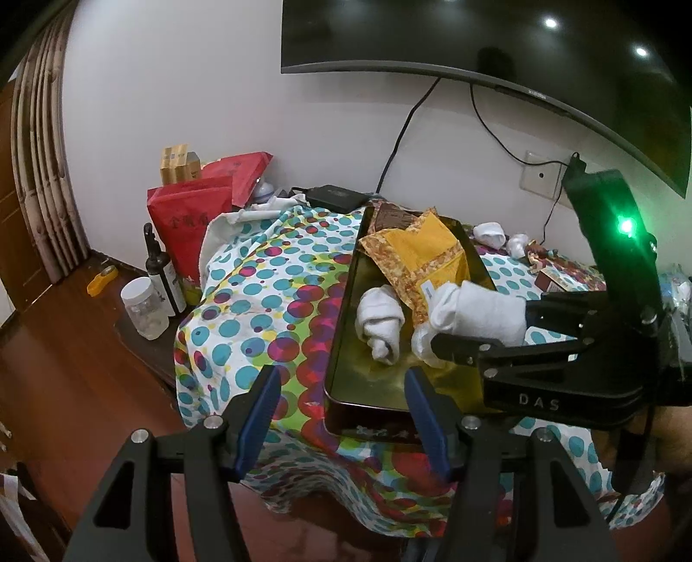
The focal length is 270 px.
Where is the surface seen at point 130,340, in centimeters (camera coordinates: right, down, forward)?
(-43.8, 8.9, 41.7)

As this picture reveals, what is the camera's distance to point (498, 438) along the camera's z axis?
0.062 meters

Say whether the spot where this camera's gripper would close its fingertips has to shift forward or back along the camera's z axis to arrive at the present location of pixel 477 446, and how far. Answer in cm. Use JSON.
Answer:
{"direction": "back", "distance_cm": 7.0}

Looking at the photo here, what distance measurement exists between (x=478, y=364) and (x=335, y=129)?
573 mm

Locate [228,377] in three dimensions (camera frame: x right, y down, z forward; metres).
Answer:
(-0.104, 0.073, 0.221)

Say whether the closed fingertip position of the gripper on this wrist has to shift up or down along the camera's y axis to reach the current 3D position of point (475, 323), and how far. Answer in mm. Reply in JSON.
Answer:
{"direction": "up", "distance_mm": 19}

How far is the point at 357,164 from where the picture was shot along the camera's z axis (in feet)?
1.802

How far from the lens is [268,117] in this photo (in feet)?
1.754

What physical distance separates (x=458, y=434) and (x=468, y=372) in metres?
0.179

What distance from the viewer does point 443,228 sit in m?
0.282

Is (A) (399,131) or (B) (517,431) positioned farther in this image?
(A) (399,131)

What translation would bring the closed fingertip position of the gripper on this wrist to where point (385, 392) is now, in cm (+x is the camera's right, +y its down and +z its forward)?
(3.7, 4.5, 8.3)

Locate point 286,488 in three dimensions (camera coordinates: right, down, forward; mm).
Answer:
(-92, 314, 348)

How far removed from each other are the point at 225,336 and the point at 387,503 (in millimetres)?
229

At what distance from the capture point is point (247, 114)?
541 mm

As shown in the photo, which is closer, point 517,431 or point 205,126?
point 517,431

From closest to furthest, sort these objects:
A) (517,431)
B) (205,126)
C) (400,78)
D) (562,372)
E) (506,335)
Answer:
(562,372) < (506,335) < (517,431) < (400,78) < (205,126)

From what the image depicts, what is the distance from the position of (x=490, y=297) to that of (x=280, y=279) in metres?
0.253

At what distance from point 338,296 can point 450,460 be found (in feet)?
0.851

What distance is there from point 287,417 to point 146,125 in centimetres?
113.1

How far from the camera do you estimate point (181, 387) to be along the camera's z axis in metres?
0.296

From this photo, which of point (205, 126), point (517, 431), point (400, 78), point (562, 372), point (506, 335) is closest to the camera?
point (562, 372)

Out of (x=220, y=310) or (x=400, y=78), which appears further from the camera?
(x=400, y=78)

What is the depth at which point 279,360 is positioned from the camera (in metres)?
0.237

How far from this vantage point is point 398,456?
17.0cm

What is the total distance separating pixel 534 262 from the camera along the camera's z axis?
0.366m

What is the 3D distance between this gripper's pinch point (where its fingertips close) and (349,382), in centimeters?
9.5
